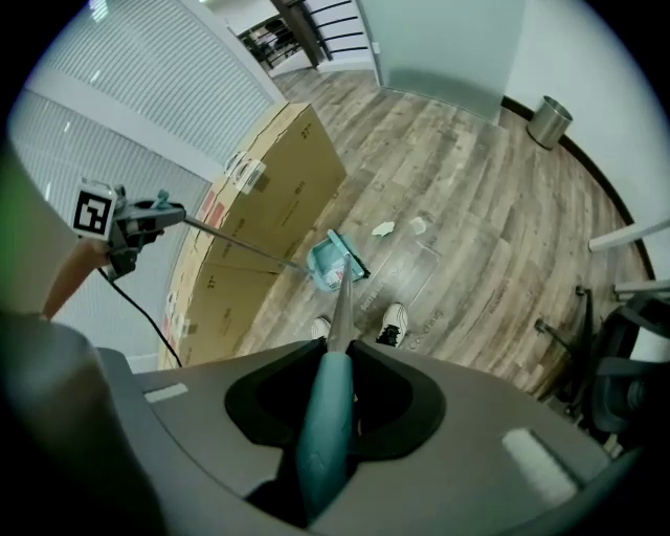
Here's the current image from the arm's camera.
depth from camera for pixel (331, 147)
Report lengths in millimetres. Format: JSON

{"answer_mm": 599}

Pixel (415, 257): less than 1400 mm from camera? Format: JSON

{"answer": true}

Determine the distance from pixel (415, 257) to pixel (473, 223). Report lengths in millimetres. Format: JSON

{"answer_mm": 326}

